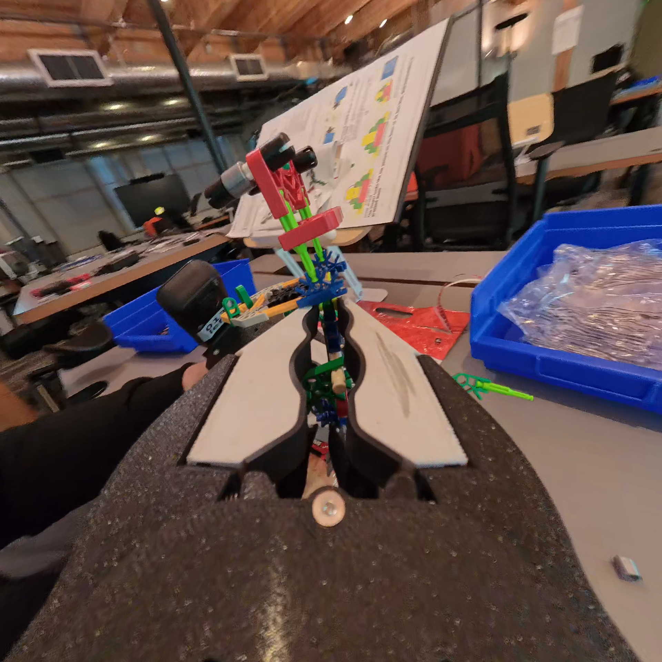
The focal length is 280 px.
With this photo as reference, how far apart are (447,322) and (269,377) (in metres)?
0.364

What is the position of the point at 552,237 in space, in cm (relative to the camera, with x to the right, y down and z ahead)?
(34.7, -14.7, 43.6)

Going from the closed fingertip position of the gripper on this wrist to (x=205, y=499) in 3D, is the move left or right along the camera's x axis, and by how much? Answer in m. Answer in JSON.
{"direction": "left", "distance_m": 0.026}

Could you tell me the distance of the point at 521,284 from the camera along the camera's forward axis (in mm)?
391

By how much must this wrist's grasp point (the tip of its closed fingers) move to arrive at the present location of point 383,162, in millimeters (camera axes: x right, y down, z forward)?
(72, -219, 234)

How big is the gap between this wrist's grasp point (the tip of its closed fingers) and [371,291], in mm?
458

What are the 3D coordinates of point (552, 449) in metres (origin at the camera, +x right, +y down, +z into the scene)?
(0.191, 0.102, 0.240)

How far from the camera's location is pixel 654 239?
350mm

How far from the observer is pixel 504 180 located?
1.183 m

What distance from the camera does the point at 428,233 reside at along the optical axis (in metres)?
1.564

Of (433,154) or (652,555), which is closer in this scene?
(652,555)

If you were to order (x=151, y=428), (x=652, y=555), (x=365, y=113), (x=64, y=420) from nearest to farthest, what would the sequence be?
1. (x=151, y=428)
2. (x=652, y=555)
3. (x=64, y=420)
4. (x=365, y=113)

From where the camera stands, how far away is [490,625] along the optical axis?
0.039m

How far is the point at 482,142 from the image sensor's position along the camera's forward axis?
1115 millimetres

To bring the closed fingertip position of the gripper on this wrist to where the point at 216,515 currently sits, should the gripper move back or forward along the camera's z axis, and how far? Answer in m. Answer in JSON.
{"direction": "back", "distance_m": 0.102}

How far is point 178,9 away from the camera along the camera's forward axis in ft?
12.716

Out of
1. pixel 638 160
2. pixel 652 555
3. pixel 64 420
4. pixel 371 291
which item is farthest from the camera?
pixel 638 160

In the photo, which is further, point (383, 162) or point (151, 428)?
point (383, 162)

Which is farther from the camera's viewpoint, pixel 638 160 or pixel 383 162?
pixel 638 160

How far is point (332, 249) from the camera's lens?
0.478 m

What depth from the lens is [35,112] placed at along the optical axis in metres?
4.168

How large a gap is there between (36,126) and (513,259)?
7030mm

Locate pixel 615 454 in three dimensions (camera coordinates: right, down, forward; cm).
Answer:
(23.0, 10.0, 22.5)

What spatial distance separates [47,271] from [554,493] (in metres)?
3.286

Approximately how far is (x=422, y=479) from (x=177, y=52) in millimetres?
1599

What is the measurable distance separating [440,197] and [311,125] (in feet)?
3.674

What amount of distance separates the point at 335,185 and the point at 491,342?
1.075ft
